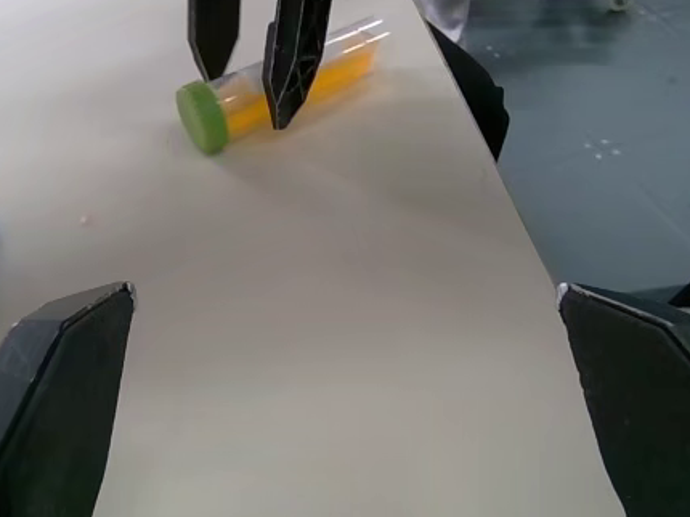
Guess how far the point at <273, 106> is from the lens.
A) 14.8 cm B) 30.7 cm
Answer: B
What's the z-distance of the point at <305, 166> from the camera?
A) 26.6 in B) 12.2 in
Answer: B
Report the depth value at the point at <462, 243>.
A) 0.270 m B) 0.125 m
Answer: A
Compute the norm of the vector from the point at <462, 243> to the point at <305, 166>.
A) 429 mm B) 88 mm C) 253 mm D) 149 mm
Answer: B
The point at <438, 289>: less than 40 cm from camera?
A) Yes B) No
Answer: A
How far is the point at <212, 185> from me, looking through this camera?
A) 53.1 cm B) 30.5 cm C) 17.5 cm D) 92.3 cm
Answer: B
